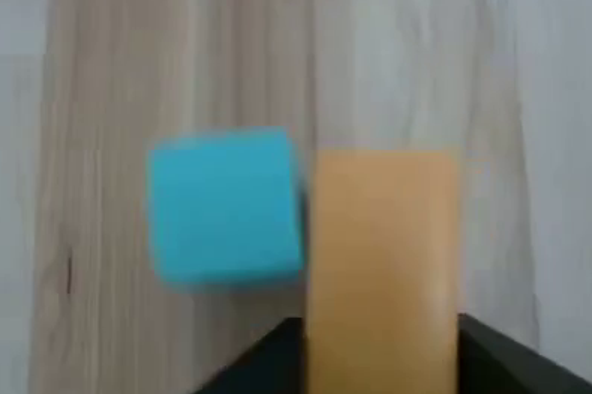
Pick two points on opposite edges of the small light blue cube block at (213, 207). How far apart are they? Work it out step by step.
Real size ≈ 3.1 cm
Endpoints: (148, 211), (303, 203)
Apparent size = sqrt((303 - 148)^2 + (211 - 203)^2) = 155 px
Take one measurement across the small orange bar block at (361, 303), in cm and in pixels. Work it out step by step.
Real size ≈ 2.9 cm
Endpoints: (306, 303), (456, 304)
Apparent size = sqrt((456 - 306)^2 + (304 - 303)^2) = 150 px
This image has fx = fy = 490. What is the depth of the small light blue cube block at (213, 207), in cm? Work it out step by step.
Depth = focal length * real size / apparent size = 490 * 3.1 / 155 = 9.8 cm
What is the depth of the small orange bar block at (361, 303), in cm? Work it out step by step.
Depth = focal length * real size / apparent size = 490 * 2.9 / 150 = 9.5 cm
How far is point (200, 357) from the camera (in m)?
0.123
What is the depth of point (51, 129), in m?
0.133
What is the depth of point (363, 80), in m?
0.130
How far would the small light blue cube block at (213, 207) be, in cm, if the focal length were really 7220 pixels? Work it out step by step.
Depth = focal length * real size / apparent size = 7220 * 3.1 / 155 = 144.4 cm
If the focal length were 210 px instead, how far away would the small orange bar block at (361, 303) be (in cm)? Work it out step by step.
Depth = focal length * real size / apparent size = 210 * 2.9 / 150 = 4.1 cm
